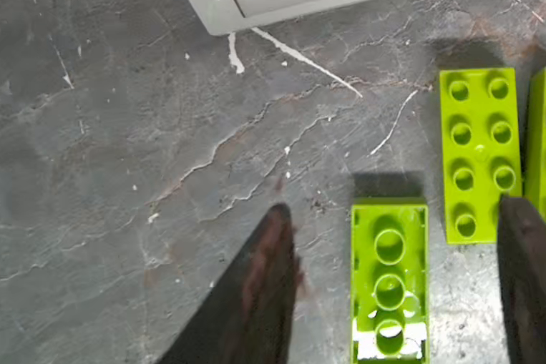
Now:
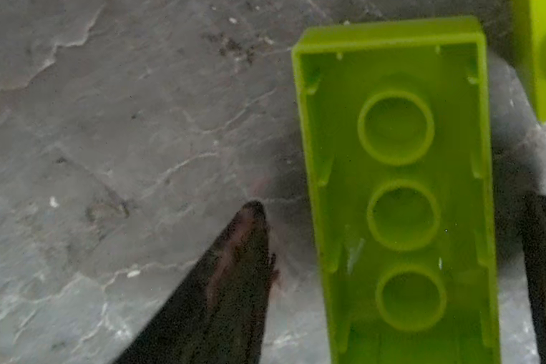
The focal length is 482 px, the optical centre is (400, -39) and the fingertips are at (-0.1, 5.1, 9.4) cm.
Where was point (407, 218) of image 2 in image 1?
[391, 293]
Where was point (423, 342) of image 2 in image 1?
[394, 363]
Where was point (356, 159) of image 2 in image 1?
[371, 262]
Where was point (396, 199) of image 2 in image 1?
[387, 283]
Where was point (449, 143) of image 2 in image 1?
[411, 256]
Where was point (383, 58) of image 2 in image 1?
[388, 213]
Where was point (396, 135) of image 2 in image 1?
[389, 251]
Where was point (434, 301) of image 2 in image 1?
[400, 340]
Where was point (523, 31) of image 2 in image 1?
[442, 205]
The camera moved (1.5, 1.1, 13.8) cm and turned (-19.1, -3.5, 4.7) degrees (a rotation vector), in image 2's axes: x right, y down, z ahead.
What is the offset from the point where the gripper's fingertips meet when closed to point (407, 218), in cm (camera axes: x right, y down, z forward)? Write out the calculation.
Match in image 1: (391, 293)
Lens distortion: small, but non-square pixels can throw off triangulation
Estimated depth: about 8.5 cm
Right of the camera: about 0.1 cm
Down from the camera: about 4.3 cm
Offset = (right, down, depth) - fingertips = (0.1, 4.3, 8.5) - (-0.1, 5.1, 9.4) = (0.2, -0.8, -0.9) cm
Between the fingers? maybe
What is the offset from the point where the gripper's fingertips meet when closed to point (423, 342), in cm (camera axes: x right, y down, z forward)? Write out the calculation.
Match in image 1: (394, 363)
Lens distortion: small, but non-square pixels can throw off triangulation
Estimated depth: about 8.9 cm
Right of the camera: about 0.4 cm
Down from the camera: about 6.6 cm
Offset = (right, down, depth) - fingertips = (0.4, 6.6, 8.9) - (-0.1, 5.1, 9.4) = (0.5, 1.5, -0.5) cm
Between the fingers? maybe
